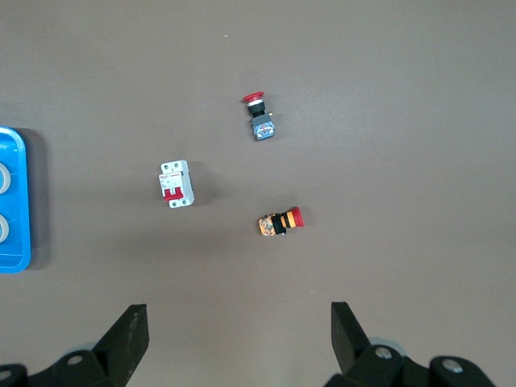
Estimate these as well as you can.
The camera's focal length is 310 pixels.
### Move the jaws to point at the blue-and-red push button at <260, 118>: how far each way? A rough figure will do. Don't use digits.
right by one centimetre / up by fifteen centimetres

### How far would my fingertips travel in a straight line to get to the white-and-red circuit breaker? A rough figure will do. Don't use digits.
thirty-seven centimetres

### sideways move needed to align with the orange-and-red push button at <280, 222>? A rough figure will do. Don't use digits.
right by five centimetres

